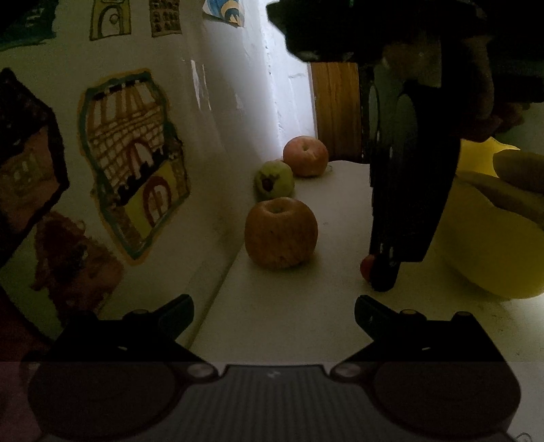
Query: If this were one lens of a stereo pair, which would show the larger disparity between left and right images: the apple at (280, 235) or the small green fruit at (274, 180)?
Result: The apple
Query: If a second camera were placed far out along the first camera's view direction, facing back at it, which object would it see as closer, the apple or the small green fruit at (274, 180)?
Result: The small green fruit
